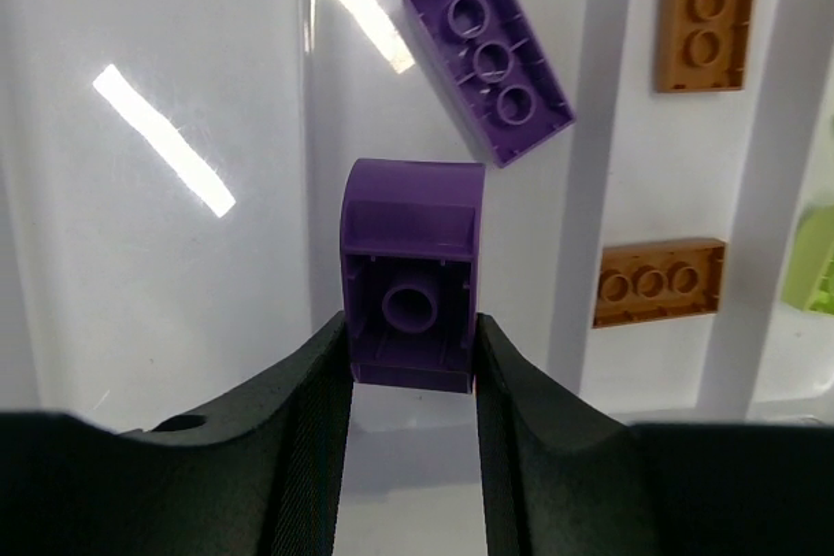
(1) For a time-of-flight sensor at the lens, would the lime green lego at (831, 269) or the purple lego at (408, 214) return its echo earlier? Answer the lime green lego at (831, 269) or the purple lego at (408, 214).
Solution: the purple lego
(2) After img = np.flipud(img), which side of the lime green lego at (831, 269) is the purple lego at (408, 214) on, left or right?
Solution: left
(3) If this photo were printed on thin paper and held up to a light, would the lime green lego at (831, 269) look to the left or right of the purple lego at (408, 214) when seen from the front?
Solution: right
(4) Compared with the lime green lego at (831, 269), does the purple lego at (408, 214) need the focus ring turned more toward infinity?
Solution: no
